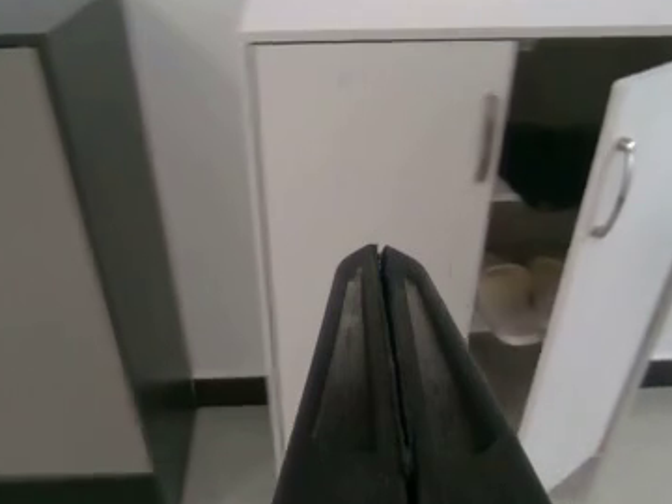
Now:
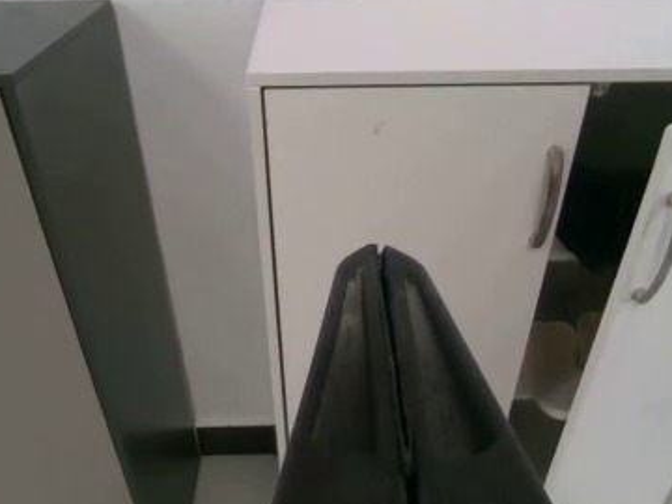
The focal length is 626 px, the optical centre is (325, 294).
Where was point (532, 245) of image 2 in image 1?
[476, 180]
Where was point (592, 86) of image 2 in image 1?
[521, 42]
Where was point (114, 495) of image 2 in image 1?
[124, 420]
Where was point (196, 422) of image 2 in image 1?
[194, 374]
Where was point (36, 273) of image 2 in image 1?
[61, 208]
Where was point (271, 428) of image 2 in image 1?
[262, 379]
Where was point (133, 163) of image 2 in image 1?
[138, 126]
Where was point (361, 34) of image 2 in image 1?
[333, 5]
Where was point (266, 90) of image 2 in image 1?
[256, 46]
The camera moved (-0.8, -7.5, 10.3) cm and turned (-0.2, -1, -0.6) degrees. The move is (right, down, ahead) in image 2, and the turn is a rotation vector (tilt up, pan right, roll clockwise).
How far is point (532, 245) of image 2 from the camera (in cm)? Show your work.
Same point in image 1: (476, 180)
Lens distortion: small
Corrected for the turn = (476, 180) rotated by (0.2, 1, 0.6) degrees = (489, 179)
Shift in y = 179 - 245 = -66 px
Pixels from centre = 179 - 294 = -115 px
Depth = (focal length · move down - pixels from centre · move ahead) / shift = (626 · (-7.5) - (-115) · 10.3) / (-66) = (-4695 - (-1184.5)) / (-66) = -3510.5 / (-66) = 53.2 cm
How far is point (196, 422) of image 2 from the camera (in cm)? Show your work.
Same point in image 1: (194, 374)
Lens distortion: small
Corrected for the turn = (194, 374) rotated by (0.2, 1, 0.6) degrees = (205, 370)
Shift in y = 370 - 422 = -52 px
Pixels from centre = 370 - 294 = 76 px
Depth = (focal length · move down - pixels from centre · move ahead) / shift = (626 · (-7.5) - 76 · 10.3) / (-52) = (-4695 - 782.8) / (-52) = -5477.8 / (-52) = 105.3 cm
